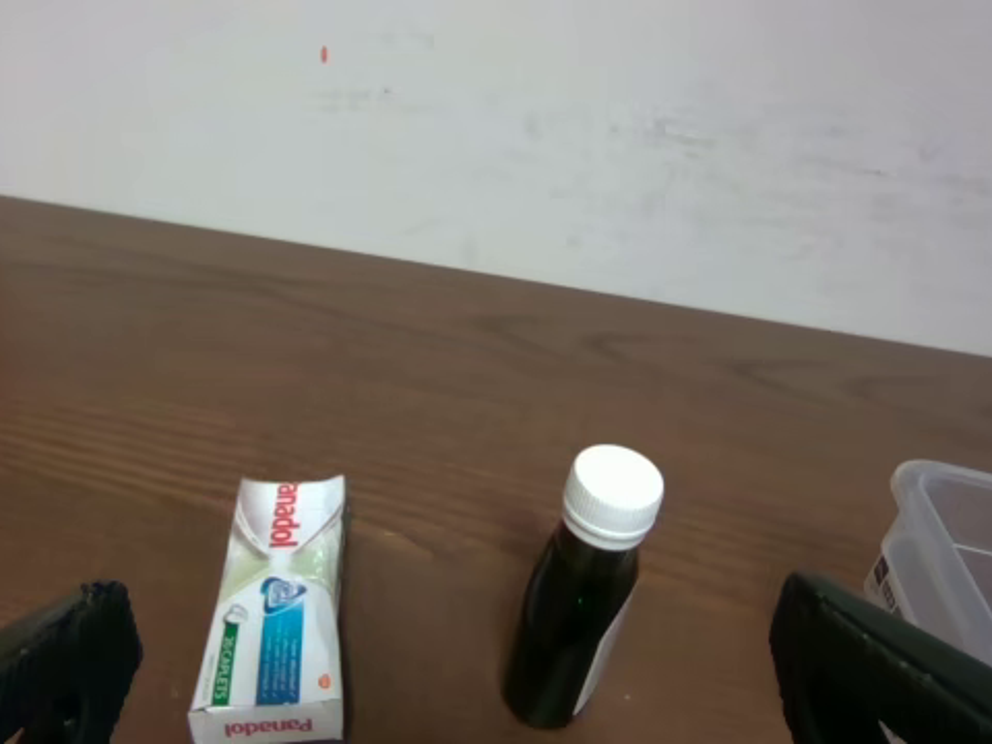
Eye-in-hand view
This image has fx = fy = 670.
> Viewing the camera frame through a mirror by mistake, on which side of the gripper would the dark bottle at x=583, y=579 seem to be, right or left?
left
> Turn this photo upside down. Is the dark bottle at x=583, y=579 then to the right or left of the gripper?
left
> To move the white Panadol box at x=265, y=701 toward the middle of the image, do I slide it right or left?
right
